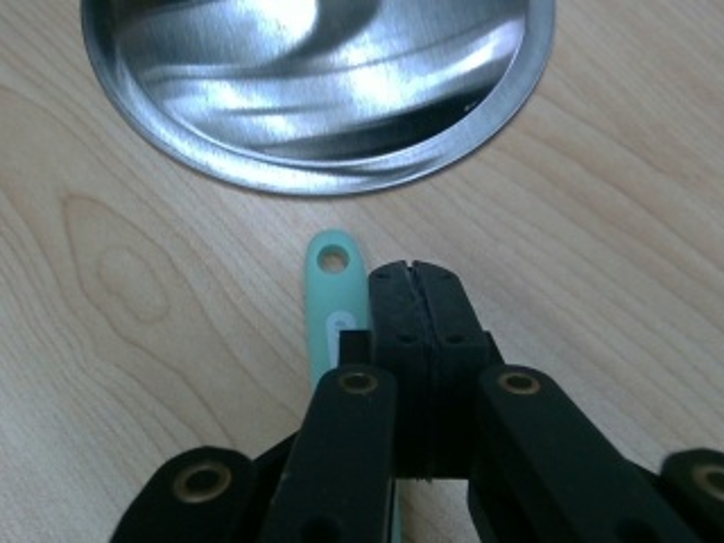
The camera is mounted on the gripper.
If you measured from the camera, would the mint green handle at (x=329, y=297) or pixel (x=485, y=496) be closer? pixel (x=485, y=496)
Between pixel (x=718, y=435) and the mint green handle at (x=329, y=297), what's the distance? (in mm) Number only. 102
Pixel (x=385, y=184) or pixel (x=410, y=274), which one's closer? pixel (x=410, y=274)
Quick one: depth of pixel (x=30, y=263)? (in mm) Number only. 127
